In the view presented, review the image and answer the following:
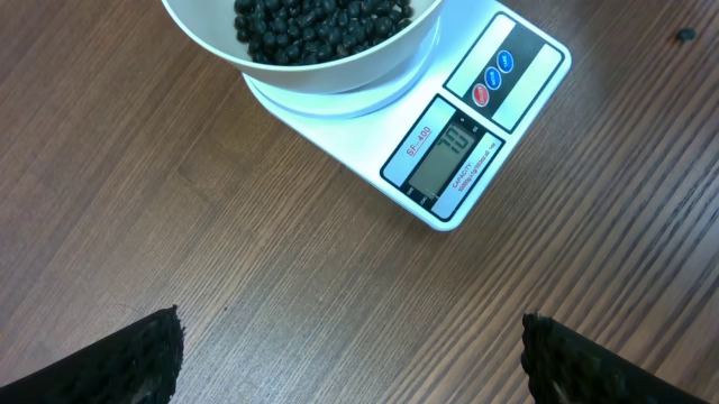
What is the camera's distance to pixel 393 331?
24.4 centimetres

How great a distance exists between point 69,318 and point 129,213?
0.292ft

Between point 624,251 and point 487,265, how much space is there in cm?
8.8

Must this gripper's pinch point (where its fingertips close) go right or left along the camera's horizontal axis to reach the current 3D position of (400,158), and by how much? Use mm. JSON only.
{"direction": "right", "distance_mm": 27}

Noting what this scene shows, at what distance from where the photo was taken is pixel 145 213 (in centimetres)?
27.7

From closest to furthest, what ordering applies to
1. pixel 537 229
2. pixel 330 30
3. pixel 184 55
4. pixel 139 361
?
1. pixel 139 361
2. pixel 330 30
3. pixel 537 229
4. pixel 184 55

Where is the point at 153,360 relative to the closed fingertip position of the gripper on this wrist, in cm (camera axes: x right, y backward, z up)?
(-4.6, 1.3, -0.2)

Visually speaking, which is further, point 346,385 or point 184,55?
point 184,55

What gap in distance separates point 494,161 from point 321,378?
0.607 feet

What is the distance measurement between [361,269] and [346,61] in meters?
0.141

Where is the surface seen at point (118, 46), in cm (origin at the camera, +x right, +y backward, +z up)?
(-20.3, -30.3, 13.2)

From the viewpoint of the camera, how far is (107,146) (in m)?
0.290

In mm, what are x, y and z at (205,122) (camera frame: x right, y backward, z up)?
(-121, -283, 63)

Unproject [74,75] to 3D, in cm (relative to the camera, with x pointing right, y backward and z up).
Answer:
(-24.1, -30.4, 10.7)

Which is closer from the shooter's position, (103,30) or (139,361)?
(139,361)

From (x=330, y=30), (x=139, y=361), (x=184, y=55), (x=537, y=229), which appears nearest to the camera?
(x=139, y=361)

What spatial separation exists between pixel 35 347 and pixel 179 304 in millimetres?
117

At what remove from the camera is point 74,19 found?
0.312m

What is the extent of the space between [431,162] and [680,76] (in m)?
0.184

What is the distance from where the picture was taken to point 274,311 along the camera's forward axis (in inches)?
10.03

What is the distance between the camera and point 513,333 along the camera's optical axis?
9.27 inches

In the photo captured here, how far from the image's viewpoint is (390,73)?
0.741 ft

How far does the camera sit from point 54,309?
274 millimetres

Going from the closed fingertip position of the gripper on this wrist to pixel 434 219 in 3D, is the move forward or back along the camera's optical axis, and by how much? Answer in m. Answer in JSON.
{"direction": "forward", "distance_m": 0.139}

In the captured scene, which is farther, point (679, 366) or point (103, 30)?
point (103, 30)

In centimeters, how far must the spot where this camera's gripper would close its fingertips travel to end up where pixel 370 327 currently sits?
15.9

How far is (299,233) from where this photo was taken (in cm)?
26.1
